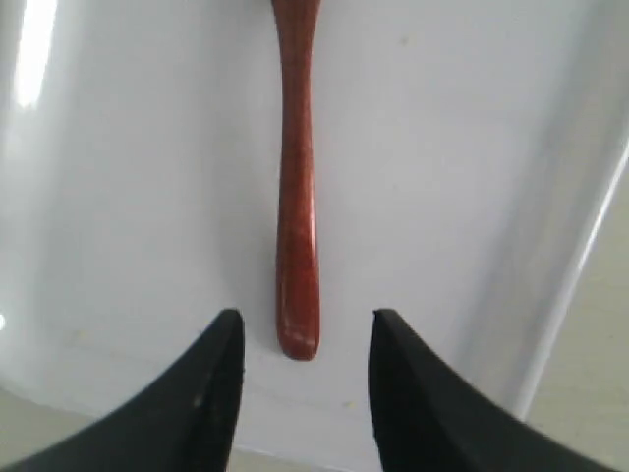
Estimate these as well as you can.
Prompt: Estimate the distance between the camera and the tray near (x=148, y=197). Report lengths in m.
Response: 0.166 m

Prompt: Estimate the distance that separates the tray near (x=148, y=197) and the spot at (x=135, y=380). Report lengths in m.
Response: 0.067 m

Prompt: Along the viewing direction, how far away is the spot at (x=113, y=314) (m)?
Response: 0.173 m

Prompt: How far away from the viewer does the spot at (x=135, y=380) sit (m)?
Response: 0.176 m

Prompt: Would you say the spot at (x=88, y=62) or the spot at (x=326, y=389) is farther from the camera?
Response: the spot at (x=326, y=389)

